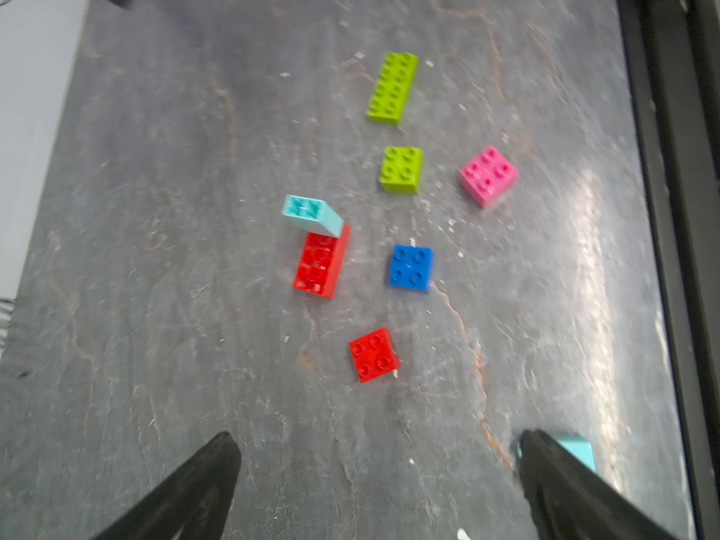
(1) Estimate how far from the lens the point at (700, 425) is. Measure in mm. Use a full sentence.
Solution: The point at (700, 425) appears at a camera distance of 176 mm.
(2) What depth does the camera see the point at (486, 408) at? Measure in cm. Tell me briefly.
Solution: The depth of the point at (486, 408) is 21.9 cm.
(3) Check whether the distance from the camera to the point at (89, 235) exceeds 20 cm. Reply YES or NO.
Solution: YES
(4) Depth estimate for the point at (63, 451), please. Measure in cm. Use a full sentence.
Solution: Along the camera's viewing axis, the point at (63, 451) is 34.8 cm out.
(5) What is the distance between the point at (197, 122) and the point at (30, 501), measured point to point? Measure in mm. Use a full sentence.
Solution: The vector from the point at (197, 122) to the point at (30, 501) has a length of 434 mm.
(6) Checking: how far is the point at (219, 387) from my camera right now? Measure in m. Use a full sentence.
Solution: The point at (219, 387) appears at a camera distance of 0.298 m.
